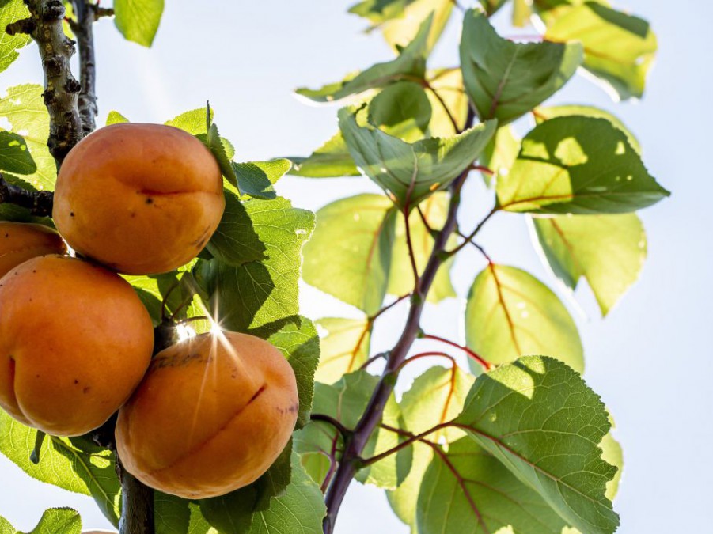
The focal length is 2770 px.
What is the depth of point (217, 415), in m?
0.750
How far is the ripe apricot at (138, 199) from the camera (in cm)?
75.3
